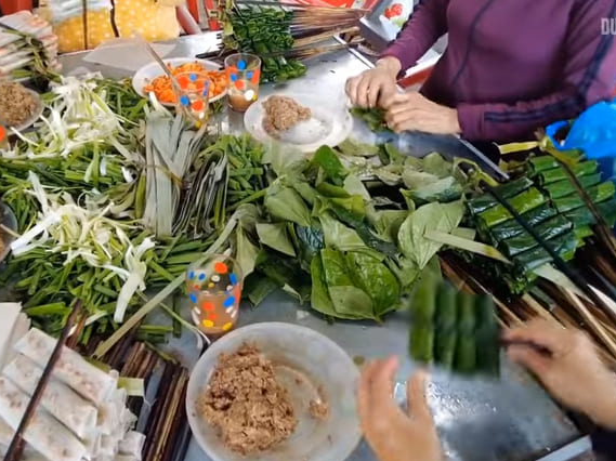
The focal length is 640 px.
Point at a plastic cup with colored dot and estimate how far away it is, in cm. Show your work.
Position in the image: (214, 293)
Edge pixels: (213, 255), (214, 337)
Apparent size = √((214 - 213)² + (337 - 255)²) = 82 px
True size ≈ 11.1 cm
Distance from the camera = focal length × true size / apparent size = 640 × 11.1 / 82 = 86.6 cm
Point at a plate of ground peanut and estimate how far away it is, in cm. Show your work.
Position in the image: (275, 403)
Edge pixels: (188, 385), (357, 420)
Apparent size = √((357 - 188)² + (420 - 385)²) = 173 px
True size ≈ 21.3 cm
Distance from the camera = focal length × true size / apparent size = 640 × 21.3 / 173 = 78.8 cm
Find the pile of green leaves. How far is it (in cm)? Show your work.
Position in the image: (338, 237)
Edge pixels: (236, 239), (459, 222)
Apparent size = √((459 - 236)² + (239 - 222)²) = 224 px
True size ≈ 32.4 cm
Distance from the camera = focal length × true size / apparent size = 640 × 32.4 / 224 = 92.6 cm
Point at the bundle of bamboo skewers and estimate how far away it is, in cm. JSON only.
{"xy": [597, 305], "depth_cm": 90.7}
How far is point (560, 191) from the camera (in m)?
0.961
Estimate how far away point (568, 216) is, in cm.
95.0
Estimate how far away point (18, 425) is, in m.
0.646
